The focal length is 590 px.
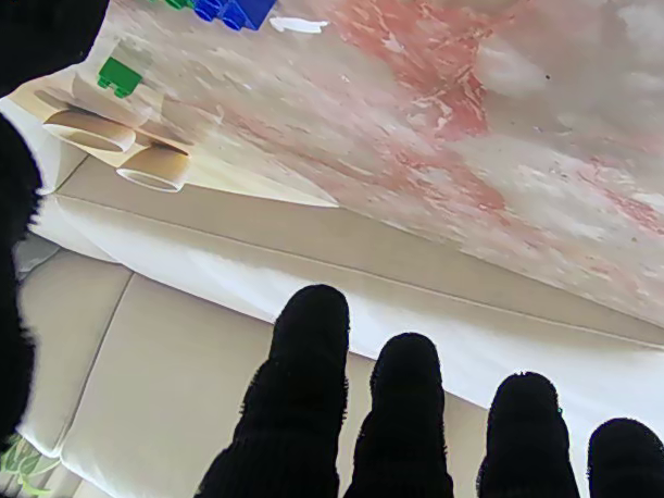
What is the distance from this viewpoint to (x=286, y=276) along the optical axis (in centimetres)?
63.6

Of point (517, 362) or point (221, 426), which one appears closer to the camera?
point (517, 362)

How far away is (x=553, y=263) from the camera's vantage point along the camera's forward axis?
0.432 metres

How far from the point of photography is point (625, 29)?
0.170m

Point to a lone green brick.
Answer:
(121, 76)

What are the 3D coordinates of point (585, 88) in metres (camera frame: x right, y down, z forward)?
(0.092, -0.058, 0.208)

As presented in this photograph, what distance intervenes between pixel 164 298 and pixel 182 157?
0.579 ft

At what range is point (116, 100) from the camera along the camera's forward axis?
62.7 centimetres

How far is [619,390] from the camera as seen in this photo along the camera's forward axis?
48.2cm

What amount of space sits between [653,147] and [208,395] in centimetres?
52.2

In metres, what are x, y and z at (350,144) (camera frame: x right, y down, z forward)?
(0.013, -0.070, 0.394)

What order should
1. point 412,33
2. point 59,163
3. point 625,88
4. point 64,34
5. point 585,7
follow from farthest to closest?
point 59,163, point 64,34, point 412,33, point 625,88, point 585,7

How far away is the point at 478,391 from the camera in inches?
20.72

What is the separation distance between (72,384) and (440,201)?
523 millimetres

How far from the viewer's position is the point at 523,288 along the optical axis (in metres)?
0.521

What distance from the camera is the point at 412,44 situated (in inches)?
9.34

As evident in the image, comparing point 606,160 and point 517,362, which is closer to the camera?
point 606,160

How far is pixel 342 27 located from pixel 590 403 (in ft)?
1.272
